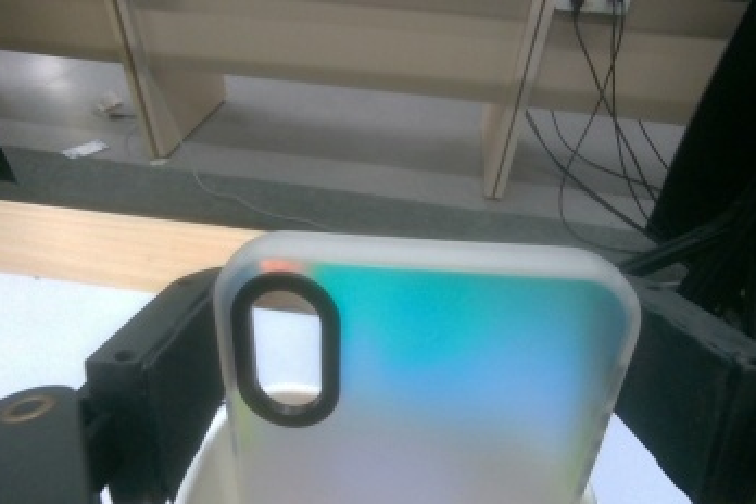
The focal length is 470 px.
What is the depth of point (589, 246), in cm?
142.3
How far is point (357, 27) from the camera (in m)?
1.349
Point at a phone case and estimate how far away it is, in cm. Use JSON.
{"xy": [476, 333], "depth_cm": 7.6}
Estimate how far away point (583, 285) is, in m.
0.072
